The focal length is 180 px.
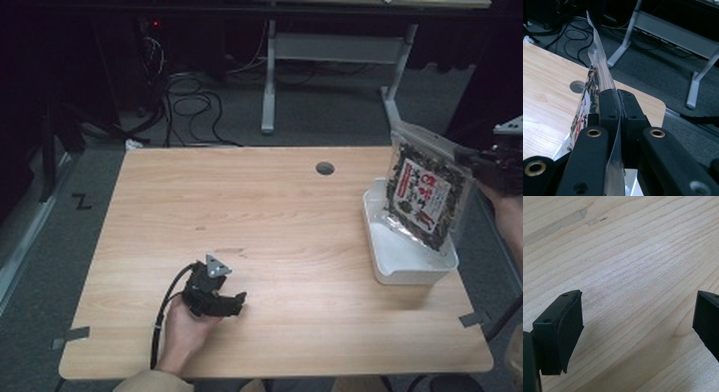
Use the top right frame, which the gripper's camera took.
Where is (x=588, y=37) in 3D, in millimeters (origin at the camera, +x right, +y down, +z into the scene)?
(-319, -581, 1715)

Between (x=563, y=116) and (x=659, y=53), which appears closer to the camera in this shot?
(x=563, y=116)

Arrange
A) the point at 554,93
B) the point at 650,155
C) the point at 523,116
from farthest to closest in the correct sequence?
the point at 554,93 → the point at 523,116 → the point at 650,155

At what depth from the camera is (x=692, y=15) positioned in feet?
4.820

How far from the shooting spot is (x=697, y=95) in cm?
159.9

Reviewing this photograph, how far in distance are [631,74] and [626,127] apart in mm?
1482

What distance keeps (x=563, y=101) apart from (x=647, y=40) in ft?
5.515

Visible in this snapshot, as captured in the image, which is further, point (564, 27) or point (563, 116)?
point (564, 27)

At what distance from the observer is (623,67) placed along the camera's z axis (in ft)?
5.151

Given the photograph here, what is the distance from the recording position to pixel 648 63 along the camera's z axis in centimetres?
170.4

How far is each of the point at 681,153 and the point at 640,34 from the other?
81.38 inches

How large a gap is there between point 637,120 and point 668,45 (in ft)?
6.743

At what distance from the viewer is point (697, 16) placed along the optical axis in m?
1.455

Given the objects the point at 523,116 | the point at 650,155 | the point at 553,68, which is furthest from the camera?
the point at 553,68

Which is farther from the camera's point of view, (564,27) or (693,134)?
(564,27)

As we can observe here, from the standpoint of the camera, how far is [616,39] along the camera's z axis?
1.820m

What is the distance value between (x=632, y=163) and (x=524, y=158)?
1.107 feet

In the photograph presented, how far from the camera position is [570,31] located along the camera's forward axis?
1706 mm

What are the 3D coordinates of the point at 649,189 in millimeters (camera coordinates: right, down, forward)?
(11, 35, 70)

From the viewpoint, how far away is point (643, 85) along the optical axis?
150.5 cm

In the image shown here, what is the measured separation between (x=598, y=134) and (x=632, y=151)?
20mm

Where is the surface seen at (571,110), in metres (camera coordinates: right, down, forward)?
(-0.126, 0.031, 0.446)

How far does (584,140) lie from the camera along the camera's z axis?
0.068 m
